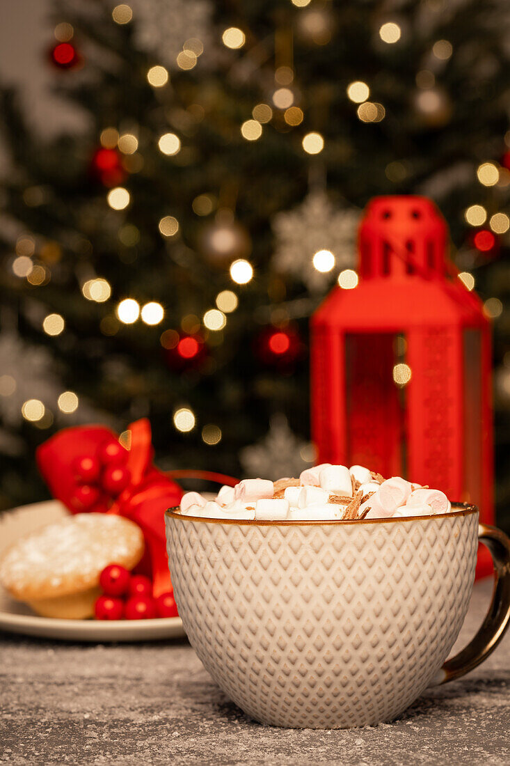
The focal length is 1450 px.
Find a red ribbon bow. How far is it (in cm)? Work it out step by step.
Location: (131, 498)
Endpoints: (62, 430), (170, 590)
Size in pixels = √((170 - 62)² + (590 - 430)²) = 193 px
Real size ≈ 9.4 cm
Distance from the camera = focal length · real size / size in pixels = 1450 · 9.4 / 193 = 70.6 cm
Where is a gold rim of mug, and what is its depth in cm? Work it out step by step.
Location: (461, 512)
Endpoints: (165, 514), (477, 512)
Size in pixels = √((477 - 165)² + (514 - 512)²) = 312 px
Real size ≈ 10.9 cm
Distance from the camera = focal length · real size / size in pixels = 1450 · 10.9 / 312 = 50.7 cm
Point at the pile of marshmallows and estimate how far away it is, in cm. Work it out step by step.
Location: (319, 497)
Endpoints: (181, 502), (444, 495)
Size in pixels = √((444 - 181)² + (502 - 495)²) = 263 px
Real size ≈ 9.1 cm
Distance from the camera = focal length · real size / size in pixels = 1450 · 9.1 / 263 = 50.2 cm
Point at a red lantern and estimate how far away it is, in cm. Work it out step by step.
Location: (405, 361)
Endpoints: (381, 199), (479, 573)
Size in pixels = √((479 - 381)² + (573 - 199)²) = 387 px
Real size ≈ 21.4 cm
Distance from the camera = focal length · real size / size in pixels = 1450 · 21.4 / 387 = 80.2 cm
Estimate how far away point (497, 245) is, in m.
1.078
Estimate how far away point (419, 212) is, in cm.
81.0
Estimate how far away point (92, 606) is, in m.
0.657
